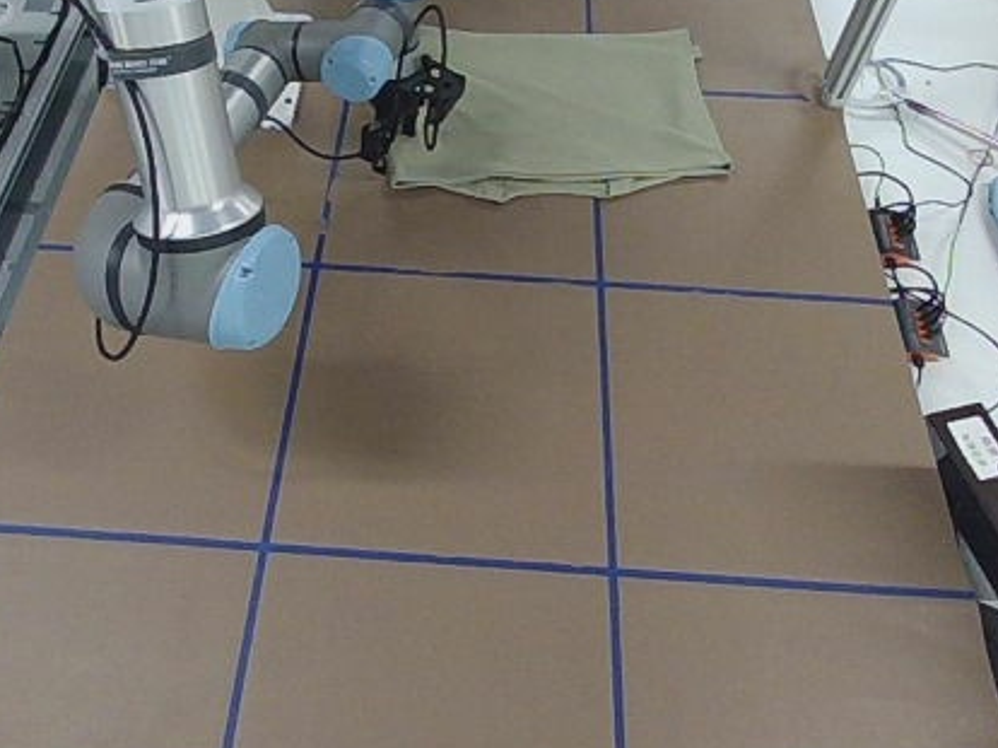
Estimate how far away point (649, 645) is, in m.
0.96
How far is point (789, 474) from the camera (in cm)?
107.6
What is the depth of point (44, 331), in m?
1.19
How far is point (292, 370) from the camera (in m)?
1.16
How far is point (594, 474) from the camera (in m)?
1.07
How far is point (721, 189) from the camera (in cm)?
134.3
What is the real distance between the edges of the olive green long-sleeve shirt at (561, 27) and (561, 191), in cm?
33.6
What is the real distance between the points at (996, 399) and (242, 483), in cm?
103.4
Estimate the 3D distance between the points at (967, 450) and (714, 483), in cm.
34.7
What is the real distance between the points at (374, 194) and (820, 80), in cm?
74.3
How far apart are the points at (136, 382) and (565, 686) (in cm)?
63.9
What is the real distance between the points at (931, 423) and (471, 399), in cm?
59.7
